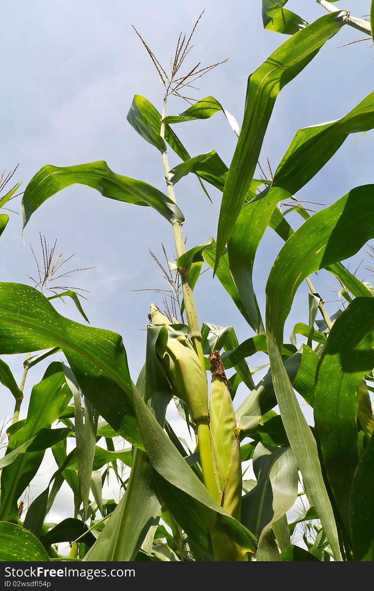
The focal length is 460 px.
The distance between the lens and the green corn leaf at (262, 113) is 75.3 centimeters.
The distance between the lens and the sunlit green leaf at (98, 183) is 96.7 centimeters.
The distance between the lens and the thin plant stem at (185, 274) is 89.6 centimeters.
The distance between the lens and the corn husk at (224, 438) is 71.1 centimeters.
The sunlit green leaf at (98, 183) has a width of 6.0 centimeters.
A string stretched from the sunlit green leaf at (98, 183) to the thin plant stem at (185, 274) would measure 27.4 centimeters.
